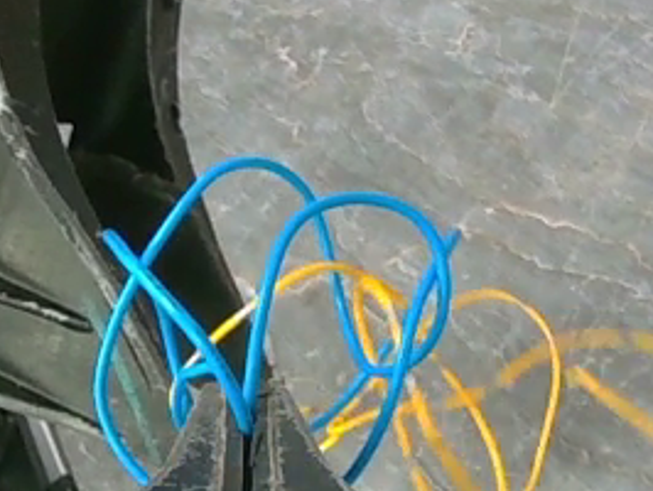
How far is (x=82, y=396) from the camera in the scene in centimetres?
20.5

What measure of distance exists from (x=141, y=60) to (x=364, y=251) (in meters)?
0.267

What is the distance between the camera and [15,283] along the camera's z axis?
20.5 cm

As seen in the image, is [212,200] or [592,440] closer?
[592,440]

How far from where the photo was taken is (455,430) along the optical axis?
0.437 m

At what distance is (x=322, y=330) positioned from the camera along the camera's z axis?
48.7cm

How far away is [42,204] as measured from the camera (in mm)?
199

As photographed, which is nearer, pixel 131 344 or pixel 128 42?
pixel 131 344

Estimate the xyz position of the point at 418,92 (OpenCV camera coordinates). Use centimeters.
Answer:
(5.0, -8.4, 53.6)

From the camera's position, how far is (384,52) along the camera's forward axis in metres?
0.559

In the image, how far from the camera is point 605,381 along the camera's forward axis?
424mm

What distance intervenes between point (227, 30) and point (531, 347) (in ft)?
0.971

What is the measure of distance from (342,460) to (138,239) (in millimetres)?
245

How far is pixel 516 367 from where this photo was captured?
44.2 centimetres

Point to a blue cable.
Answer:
(271, 271)

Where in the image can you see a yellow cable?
(482, 396)

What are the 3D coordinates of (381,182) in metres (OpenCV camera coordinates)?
(0.029, -0.033, 0.516)

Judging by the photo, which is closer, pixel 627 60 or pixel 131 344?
pixel 131 344

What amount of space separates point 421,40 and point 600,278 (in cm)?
18.3
